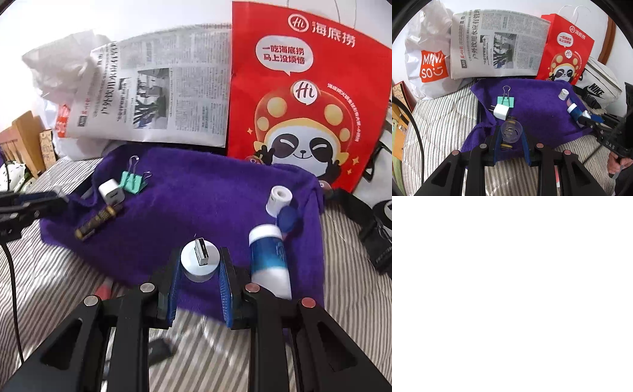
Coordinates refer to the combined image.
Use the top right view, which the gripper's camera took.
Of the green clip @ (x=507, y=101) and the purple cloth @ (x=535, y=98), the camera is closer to the green clip.
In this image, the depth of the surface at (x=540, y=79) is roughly 31 centimeters.
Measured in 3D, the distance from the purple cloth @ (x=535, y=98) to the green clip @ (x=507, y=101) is 10 centimeters.
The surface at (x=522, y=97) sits 27 centimeters from the camera.
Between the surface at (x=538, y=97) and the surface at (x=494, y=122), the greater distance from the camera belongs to the surface at (x=538, y=97).
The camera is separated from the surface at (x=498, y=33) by 19 centimeters.
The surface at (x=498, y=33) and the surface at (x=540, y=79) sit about 21 centimeters from each other.
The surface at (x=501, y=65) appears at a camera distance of 23 centimeters.
